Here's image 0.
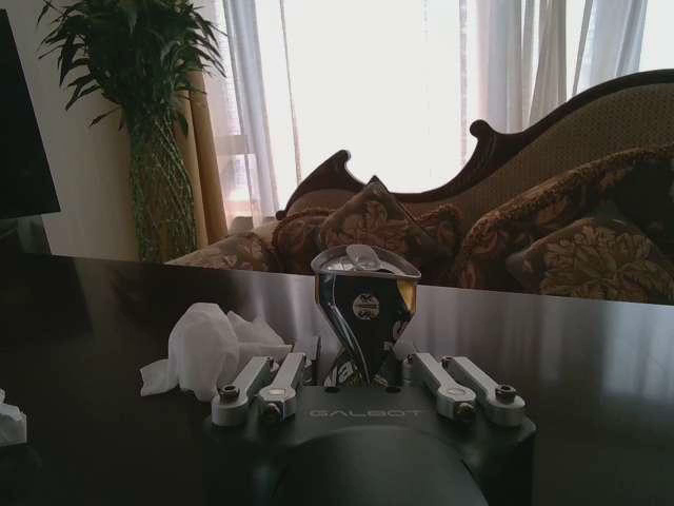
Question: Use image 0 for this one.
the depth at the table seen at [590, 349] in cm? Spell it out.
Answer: twenty-nine centimetres

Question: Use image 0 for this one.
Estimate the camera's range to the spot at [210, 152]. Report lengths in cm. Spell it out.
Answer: two hundred sixty-one centimetres

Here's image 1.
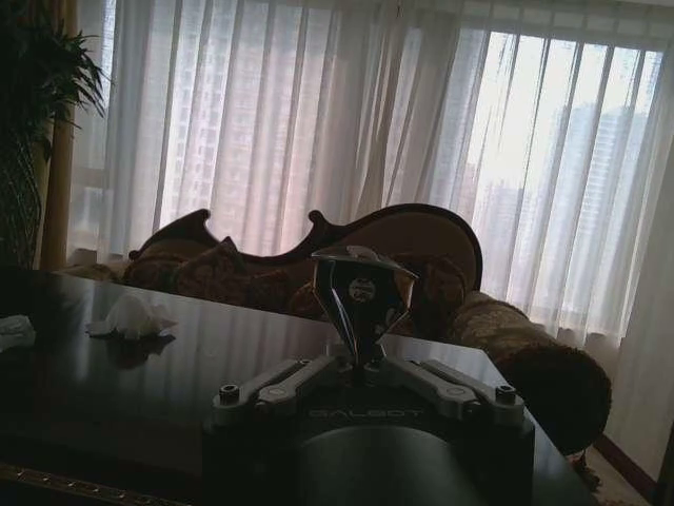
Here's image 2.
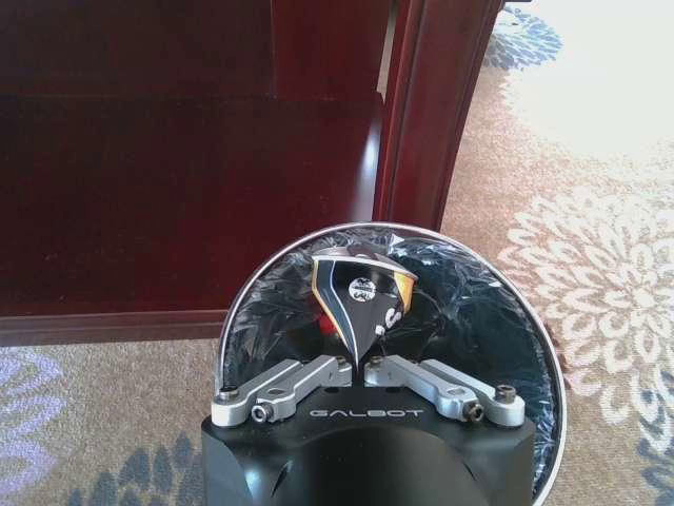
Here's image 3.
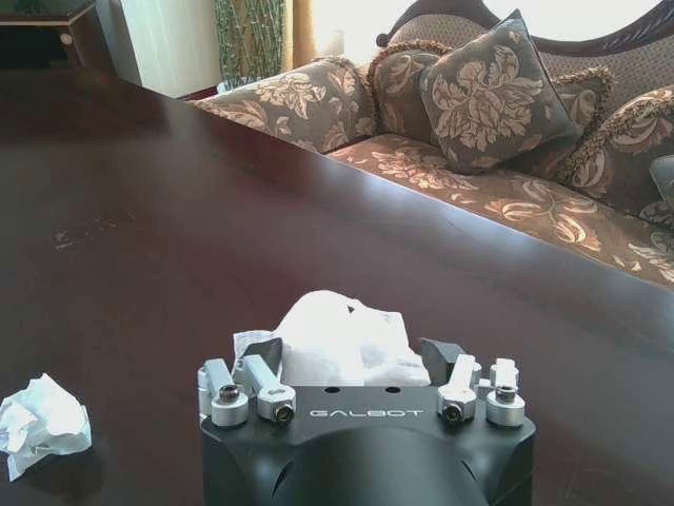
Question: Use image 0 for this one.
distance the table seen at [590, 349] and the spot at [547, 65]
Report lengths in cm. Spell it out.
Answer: one hundred ninety-four centimetres

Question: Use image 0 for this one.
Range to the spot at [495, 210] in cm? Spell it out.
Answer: one hundred thirty-three centimetres

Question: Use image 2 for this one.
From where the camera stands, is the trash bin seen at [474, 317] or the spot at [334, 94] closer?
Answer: the trash bin seen at [474, 317]

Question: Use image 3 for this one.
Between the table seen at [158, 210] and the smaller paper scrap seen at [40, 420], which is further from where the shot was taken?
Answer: the table

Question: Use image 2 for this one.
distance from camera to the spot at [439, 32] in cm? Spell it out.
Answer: thirty-one centimetres

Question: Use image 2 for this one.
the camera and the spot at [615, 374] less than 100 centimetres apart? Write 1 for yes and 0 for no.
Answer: 1

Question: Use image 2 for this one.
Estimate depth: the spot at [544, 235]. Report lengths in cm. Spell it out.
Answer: seventy centimetres

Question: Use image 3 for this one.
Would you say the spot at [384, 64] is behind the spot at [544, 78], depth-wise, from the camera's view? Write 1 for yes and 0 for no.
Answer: 1

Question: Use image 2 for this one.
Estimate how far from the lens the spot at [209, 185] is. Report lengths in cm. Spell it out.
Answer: sixty-one centimetres

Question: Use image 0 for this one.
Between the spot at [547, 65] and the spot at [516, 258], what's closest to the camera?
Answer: the spot at [516, 258]

